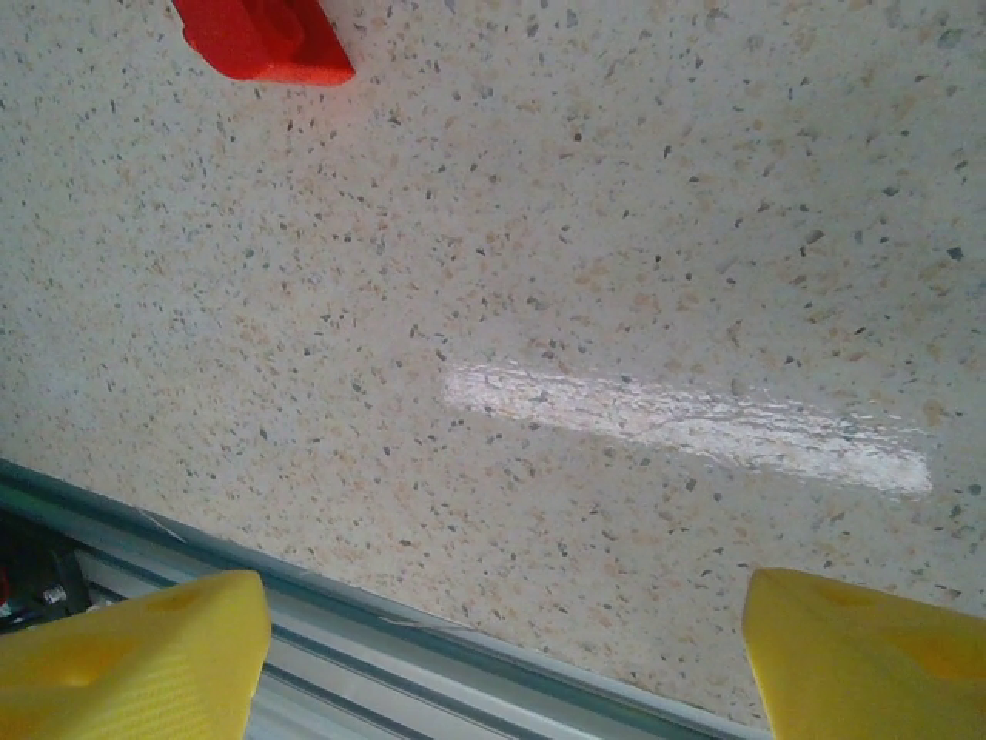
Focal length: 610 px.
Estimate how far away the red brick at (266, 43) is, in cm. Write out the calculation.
Actual size: about 3.9 cm
Endpoints: (188, 43), (341, 43)
Size in pixels = 341 - 188 = 153 px
Distance from the camera = focal length * actual size / size in pixels = 610 * 3.9 / 153 = 15.5 cm
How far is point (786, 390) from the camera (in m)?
0.14
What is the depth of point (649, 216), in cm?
14.5
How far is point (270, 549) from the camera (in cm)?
26.7
